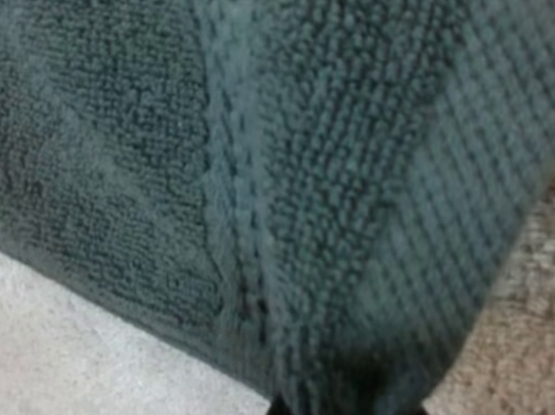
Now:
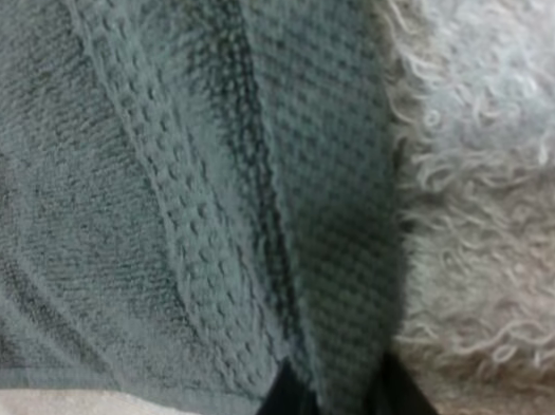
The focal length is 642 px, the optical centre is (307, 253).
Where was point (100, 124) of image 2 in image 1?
out of view
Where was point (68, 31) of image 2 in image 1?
out of view
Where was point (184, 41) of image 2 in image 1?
out of view
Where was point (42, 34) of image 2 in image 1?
out of view
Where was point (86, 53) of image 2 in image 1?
out of view
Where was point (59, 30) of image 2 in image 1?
out of view
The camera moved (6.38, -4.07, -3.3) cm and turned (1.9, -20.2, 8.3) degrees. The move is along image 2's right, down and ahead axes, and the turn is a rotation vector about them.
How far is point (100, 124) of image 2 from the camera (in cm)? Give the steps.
In image 1: out of view, so can't triangulate
Depth by eye ≈ 15.1 cm
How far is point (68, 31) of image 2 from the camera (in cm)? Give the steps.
In image 1: out of view, so can't triangulate
Depth by eye ≈ 14.1 cm
